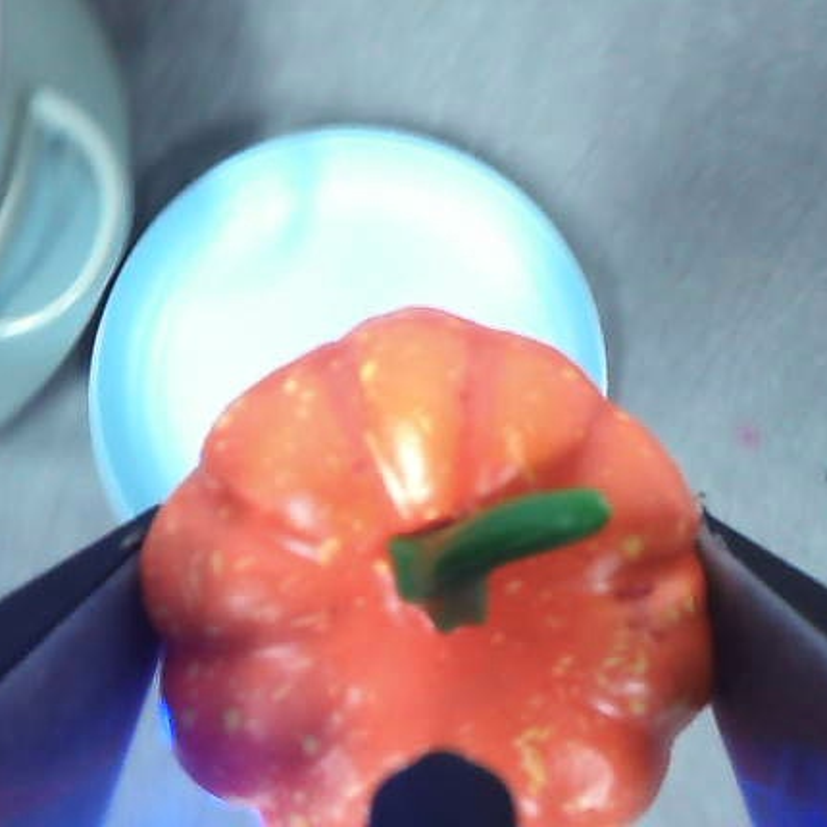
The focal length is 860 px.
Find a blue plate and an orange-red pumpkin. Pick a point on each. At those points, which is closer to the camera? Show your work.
Blue plate: at (316, 268), depth ≈ 36.5 cm
Orange-red pumpkin: at (435, 576), depth ≈ 9.0 cm
Comparison: 9.0 < 36.5
Closer: orange-red pumpkin
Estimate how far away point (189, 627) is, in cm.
10.4
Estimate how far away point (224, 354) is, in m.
0.36
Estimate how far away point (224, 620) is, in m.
0.10
